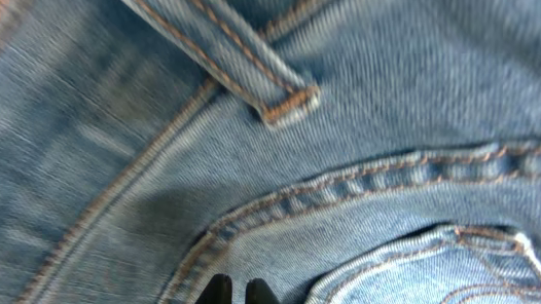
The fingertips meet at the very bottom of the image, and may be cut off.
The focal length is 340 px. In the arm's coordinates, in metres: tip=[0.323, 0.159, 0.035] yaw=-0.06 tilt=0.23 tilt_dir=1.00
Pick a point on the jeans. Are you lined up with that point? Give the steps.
Jeans: pixel (336, 203)
Where the gripper would land: (227, 232)
Gap right in the image ≈ 0.043 m
Gap up in the image ≈ 0.013 m
Image right, in the arm's axes = (cos(yaw), sin(yaw)) = (cos(-0.06), sin(-0.06)) = (0.998, -0.060)
Image up, in the arm's axes = (-sin(yaw), cos(yaw)) = (0.060, 0.998)
Move = gap right * image right + gap up * image up = 0.043 * (0.998, -0.060) + 0.013 * (0.060, 0.998) = (0.044, 0.010) m
New position = tip + move = (0.323, 0.159) + (0.044, 0.010) = (0.367, 0.169) m
Distance to move = sqrt(0.044^2 + 0.010^2) = 0.045 m
Lined up (within 0.02 m)? 0.045 >= 0.02, so no
